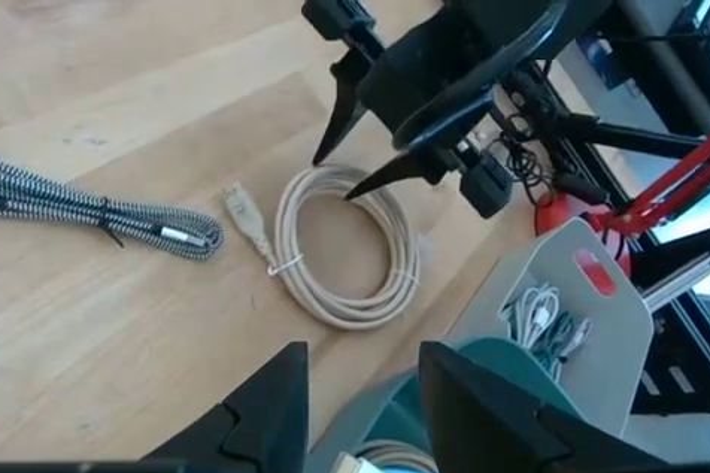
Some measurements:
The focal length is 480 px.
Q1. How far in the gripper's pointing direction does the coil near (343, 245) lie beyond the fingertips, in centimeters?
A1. 28.5

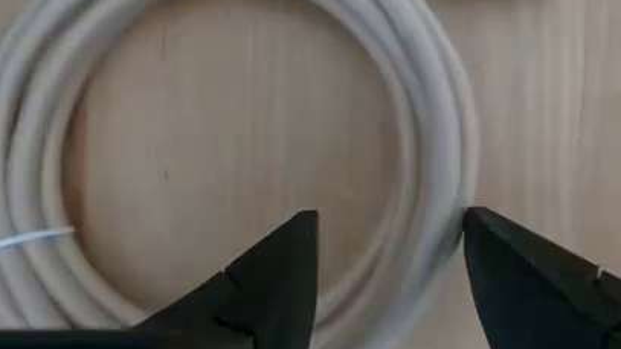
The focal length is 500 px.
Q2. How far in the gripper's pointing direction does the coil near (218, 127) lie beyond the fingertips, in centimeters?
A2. 3.6

